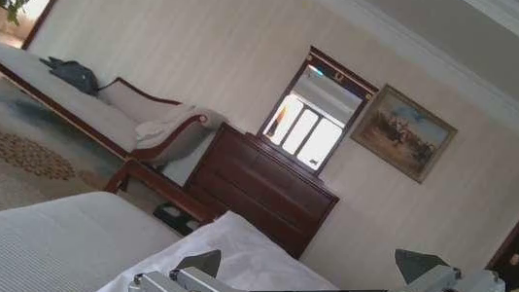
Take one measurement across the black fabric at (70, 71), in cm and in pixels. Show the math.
Physical span: about 50.3 cm
Edges: (49, 58), (97, 87)
Span in the image = sqrt((97 - 49)^2 + (87 - 58)^2) = 56 px
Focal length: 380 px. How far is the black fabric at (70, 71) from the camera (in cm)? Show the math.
Distance = focal length * physical span / span in the image = 380 * 50.3 / 56 = 341.3 cm
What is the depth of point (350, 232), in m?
3.65
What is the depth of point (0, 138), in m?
2.46
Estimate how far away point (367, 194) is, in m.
3.62
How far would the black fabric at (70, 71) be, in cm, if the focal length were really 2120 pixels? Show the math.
Distance = focal length * physical span / span in the image = 2120 * 50.3 / 56 = 1904.2 cm
